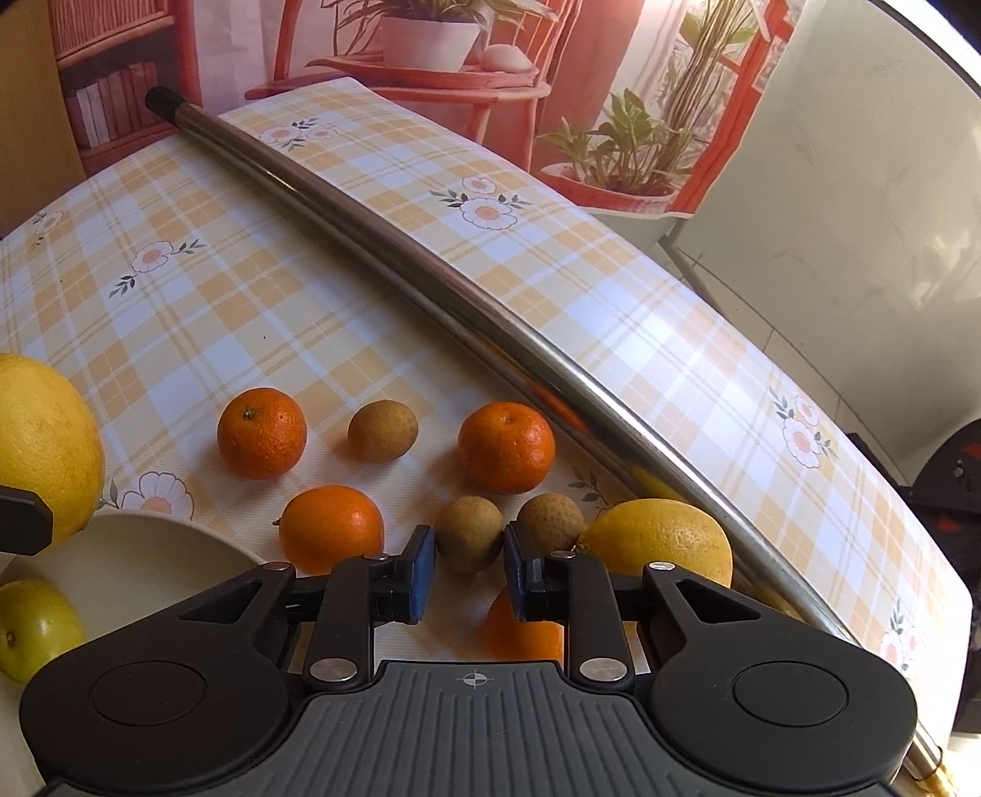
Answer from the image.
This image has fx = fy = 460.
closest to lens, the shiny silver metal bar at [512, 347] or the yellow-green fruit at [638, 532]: the yellow-green fruit
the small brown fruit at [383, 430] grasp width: 0.03 metres
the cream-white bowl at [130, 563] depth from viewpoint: 0.14 metres
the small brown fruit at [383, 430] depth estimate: 0.18 metres
